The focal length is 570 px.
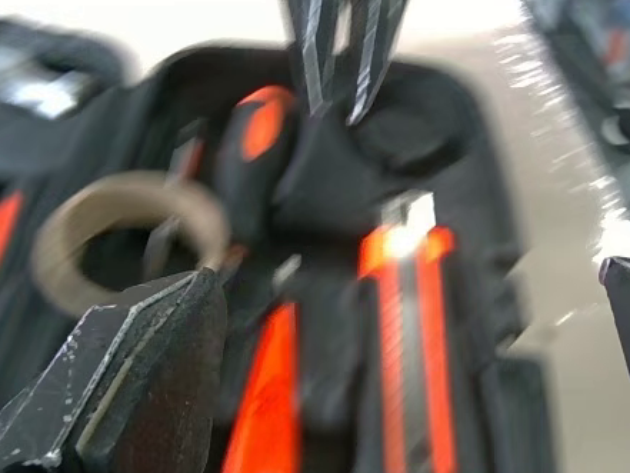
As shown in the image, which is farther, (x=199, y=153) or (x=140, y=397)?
(x=199, y=153)

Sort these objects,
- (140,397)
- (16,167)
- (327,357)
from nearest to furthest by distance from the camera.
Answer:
1. (140,397)
2. (327,357)
3. (16,167)

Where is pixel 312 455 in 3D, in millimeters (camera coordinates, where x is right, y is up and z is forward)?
(-1, -59, 150)

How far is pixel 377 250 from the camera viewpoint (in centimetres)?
18.6

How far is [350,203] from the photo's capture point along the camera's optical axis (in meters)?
0.20

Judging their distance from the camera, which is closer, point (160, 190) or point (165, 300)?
point (165, 300)

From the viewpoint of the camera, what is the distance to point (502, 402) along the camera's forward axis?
0.15 metres

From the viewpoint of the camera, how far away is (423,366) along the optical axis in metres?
0.16

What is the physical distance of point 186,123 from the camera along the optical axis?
0.750ft

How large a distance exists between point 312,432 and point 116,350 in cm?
9.8

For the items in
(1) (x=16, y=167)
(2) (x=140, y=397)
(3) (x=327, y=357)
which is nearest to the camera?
(2) (x=140, y=397)

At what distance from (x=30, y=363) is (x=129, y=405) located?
0.355ft

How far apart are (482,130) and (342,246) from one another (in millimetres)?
73

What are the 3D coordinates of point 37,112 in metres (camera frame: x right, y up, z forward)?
(-0.104, 0.047, 0.222)

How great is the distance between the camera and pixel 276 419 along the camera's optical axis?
15.1 cm

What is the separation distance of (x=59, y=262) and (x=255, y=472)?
83mm

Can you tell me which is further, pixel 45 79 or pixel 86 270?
pixel 45 79

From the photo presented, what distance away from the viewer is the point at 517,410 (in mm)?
147

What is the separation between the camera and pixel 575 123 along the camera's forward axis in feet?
0.85

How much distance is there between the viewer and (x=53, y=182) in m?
0.20

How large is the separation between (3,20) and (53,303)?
0.464 feet

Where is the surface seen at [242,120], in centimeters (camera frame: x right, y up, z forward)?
(-2.7, 4.4, 21.9)
